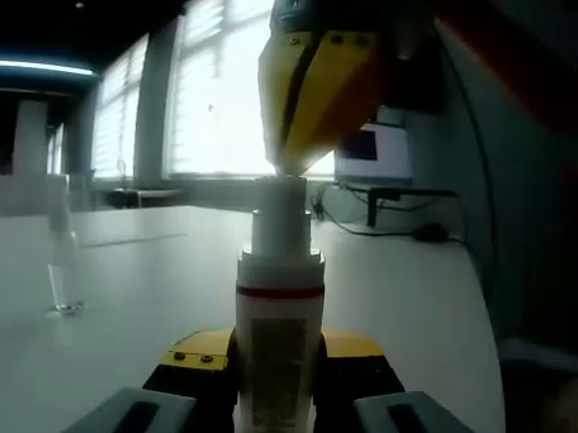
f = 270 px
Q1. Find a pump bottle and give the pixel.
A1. column 279, row 338

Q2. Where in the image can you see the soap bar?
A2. Not in this picture

